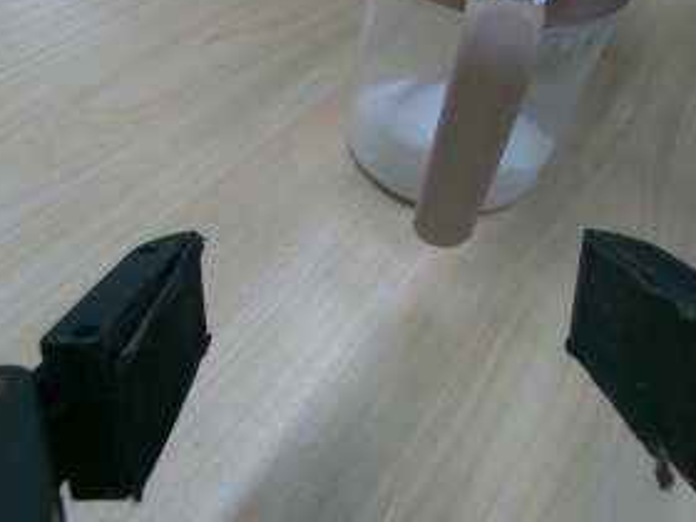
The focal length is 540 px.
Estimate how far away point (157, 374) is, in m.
0.08
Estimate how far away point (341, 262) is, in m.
0.18
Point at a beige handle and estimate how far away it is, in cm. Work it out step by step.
Position in the image: (500, 41)
Edges: (441, 113), (511, 130)
Size in the image = √((511 − 441)² + (130 − 113)²) = 72 px
Actual size ≈ 1.7 cm
Depth = focal length × actual size ÷ size in the image = 540 × 1.7 ÷ 72 = 12.8 cm
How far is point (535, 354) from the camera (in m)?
0.16
